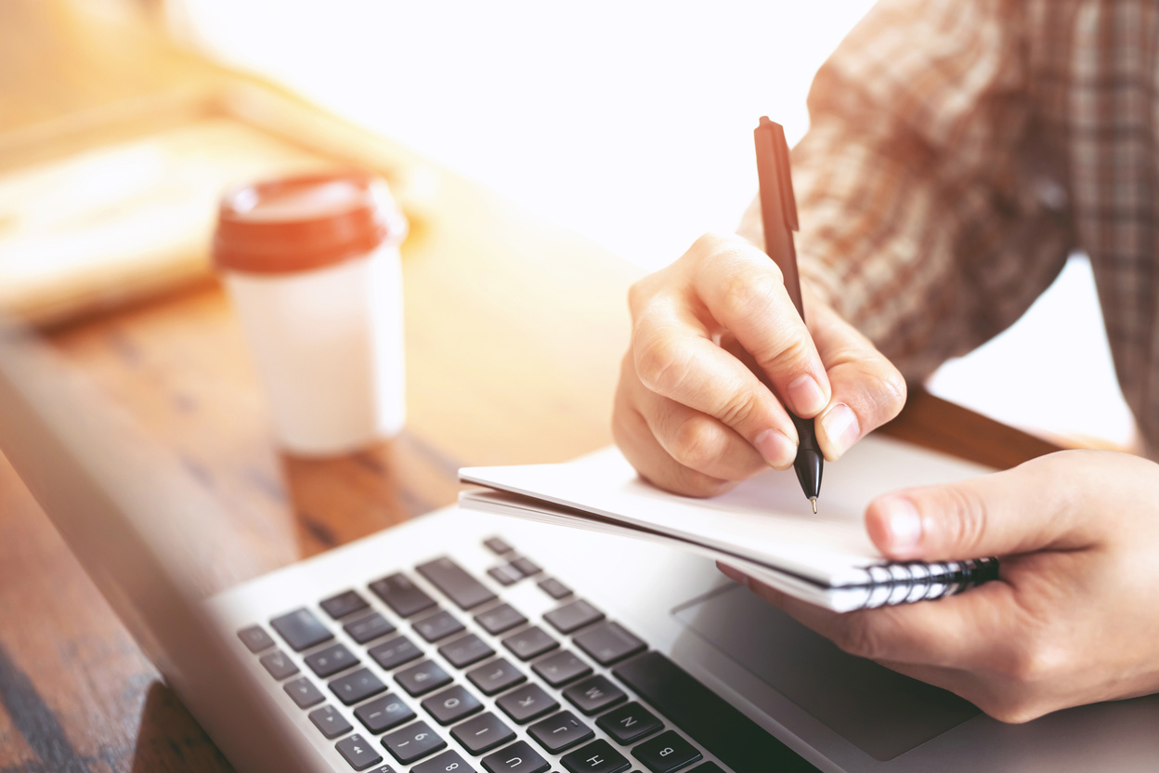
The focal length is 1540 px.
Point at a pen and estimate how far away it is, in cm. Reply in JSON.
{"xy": [787, 266], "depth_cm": 53.0}
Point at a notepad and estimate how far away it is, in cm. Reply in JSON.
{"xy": [751, 519], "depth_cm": 47.2}
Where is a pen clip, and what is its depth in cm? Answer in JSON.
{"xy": [783, 173], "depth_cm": 52.4}
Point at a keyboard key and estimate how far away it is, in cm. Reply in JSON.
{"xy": [456, 583], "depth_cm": 53.5}
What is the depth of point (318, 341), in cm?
64.7
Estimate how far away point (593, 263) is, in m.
0.833
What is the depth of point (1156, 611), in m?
0.451
